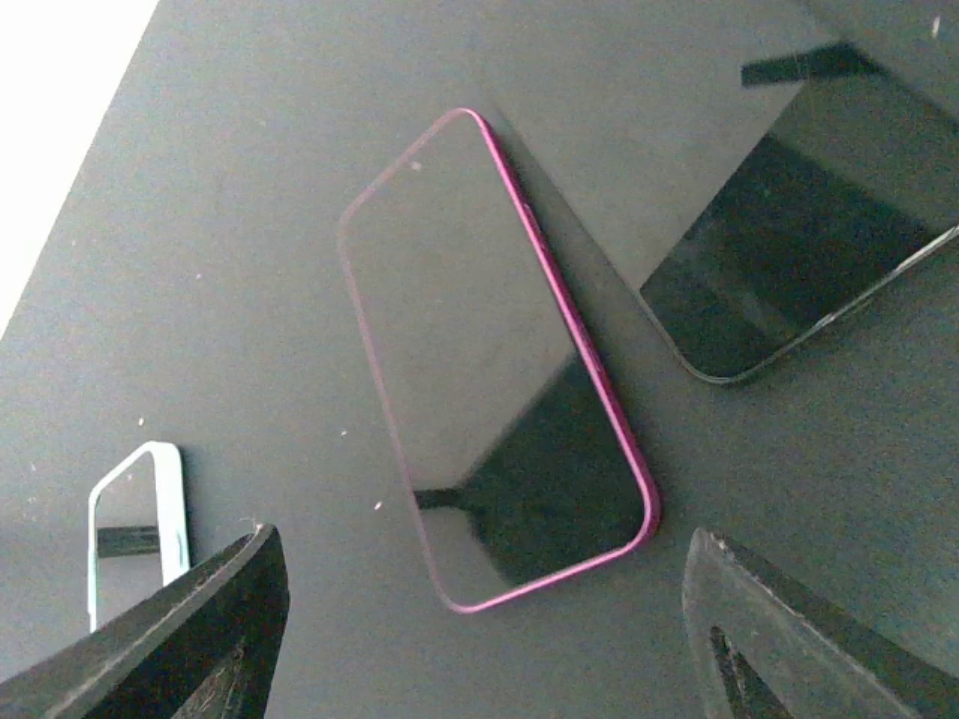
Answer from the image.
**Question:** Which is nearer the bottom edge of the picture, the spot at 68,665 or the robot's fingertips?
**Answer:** The spot at 68,665.

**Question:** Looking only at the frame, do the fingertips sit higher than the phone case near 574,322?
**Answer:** No.

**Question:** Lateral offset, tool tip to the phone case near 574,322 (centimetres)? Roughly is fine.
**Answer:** 2 cm to the right.

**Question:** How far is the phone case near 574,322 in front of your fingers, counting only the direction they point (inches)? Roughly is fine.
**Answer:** 3 in.

